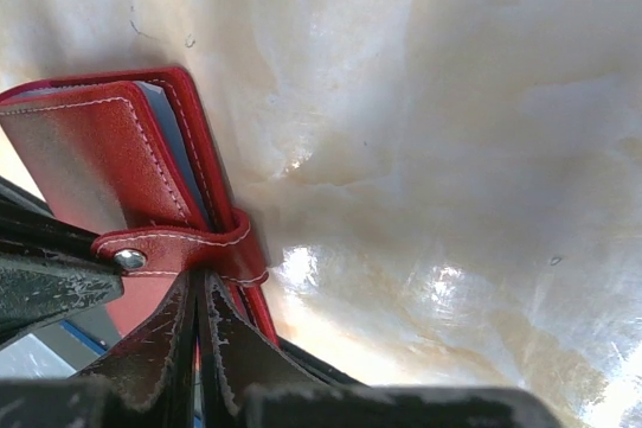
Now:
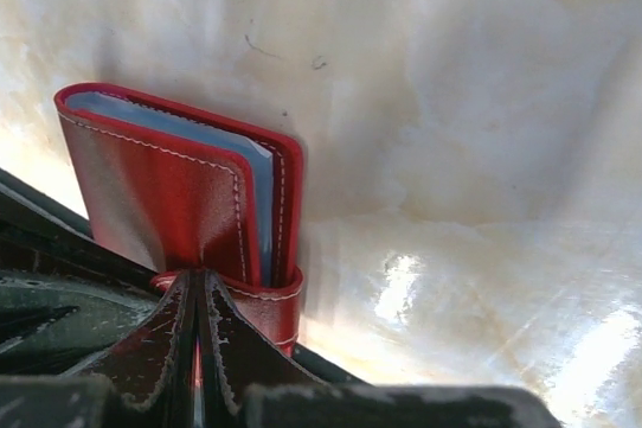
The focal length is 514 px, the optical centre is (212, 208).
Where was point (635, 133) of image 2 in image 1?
[445, 81]
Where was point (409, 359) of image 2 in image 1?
[328, 322]
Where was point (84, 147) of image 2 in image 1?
[20, 139]
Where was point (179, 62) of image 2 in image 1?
[89, 52]
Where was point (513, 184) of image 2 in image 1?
[364, 141]
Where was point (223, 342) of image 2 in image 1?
on the gripper
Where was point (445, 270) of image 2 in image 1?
[333, 231]
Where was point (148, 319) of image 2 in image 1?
on the gripper
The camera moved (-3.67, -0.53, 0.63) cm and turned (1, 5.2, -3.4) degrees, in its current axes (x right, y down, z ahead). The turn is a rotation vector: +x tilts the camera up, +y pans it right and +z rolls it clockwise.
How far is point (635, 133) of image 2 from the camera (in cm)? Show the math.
Match in image 1: (445, 81)
Lens distortion: too large to triangulate
Depth by eye ≈ 8.2 cm
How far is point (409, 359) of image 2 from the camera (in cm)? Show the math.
Match in image 1: (328, 322)
Lens distortion: small
Corrected for the turn = (328, 322) rotated by (-1, -5.2, 3.4) degrees = (273, 335)
Disparity in x = 273 − 409 = -136 px
Pixels from centre = 273 − 212 = 61 px
Depth = (focal length × move right − pixels from centre × move ahead) / disparity = (514 × (-3.67) − 61 × 0.63) / (-136) = (-1886.38 − 38.43) / (-136) = -1924.81 / (-136) = 14.2 cm
